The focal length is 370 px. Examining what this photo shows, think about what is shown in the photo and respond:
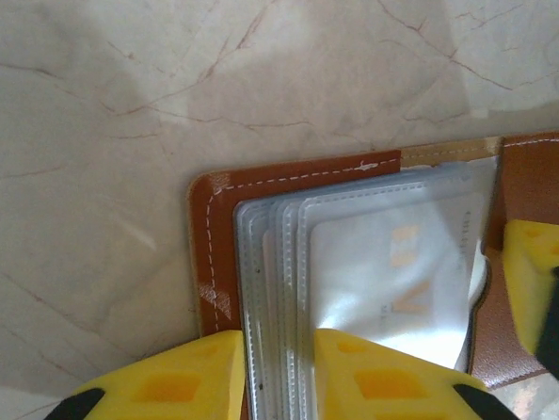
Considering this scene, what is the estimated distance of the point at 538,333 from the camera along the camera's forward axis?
10.9 cm

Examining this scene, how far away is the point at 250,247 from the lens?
0.280ft

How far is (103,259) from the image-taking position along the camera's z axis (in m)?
0.075

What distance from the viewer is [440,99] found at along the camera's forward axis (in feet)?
0.343

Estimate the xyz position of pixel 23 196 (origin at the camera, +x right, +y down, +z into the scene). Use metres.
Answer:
(-0.046, -0.002, 0.065)

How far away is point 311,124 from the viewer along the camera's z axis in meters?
0.088

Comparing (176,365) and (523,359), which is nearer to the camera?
(176,365)

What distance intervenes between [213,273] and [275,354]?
1.15 inches

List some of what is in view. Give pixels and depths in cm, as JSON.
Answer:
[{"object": "open reddish-brown stitched-leather card holder", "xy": [205, 265], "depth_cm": 8.4}, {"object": "pale rectangular credit card", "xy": [391, 274], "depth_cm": 10.0}]

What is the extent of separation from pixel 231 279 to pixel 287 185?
0.084ft

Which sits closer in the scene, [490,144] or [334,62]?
[334,62]

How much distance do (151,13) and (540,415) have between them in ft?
0.891

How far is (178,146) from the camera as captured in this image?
0.075 m

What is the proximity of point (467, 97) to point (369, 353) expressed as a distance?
0.080 metres

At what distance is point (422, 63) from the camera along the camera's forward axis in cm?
9.8

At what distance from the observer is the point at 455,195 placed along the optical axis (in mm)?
102

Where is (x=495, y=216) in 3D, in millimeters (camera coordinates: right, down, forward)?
(75, 2, 128)
